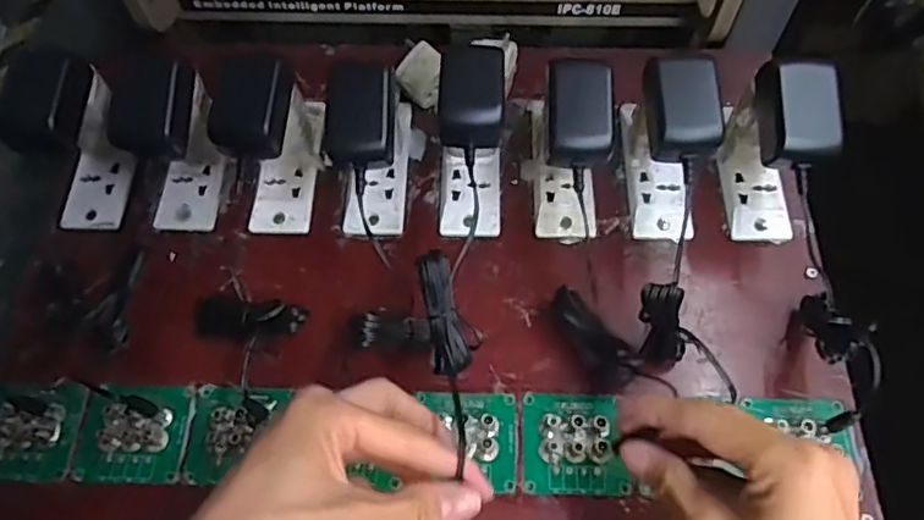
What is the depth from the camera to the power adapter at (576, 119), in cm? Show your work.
Opposite edges: (578, 59), (582, 165)
Real span parallel to the image plane ≈ 6.9 cm
Span in pixels = √((582 - 578)² + (165 - 59)²) = 106 px
Focal length ≈ 690 px
Depth = focal length × real span / span in pixels = 690 × 6.9 / 106 = 44.9 cm
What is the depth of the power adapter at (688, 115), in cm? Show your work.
Opposite edges: (677, 56), (677, 162)
Real span parallel to the image plane ≈ 6.8 cm
Span in pixels = 162 - 56 = 106 px
Depth = focal length × real span / span in pixels = 690 × 6.8 / 106 = 44.3 cm
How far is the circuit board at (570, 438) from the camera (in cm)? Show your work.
Opposite edges: (521, 485), (635, 485)
Real span parallel to the image plane ≈ 7.2 cm
Span in pixels = 635 - 521 = 114 px
Depth = focal length × real span / span in pixels = 690 × 7.2 / 114 = 43.6 cm
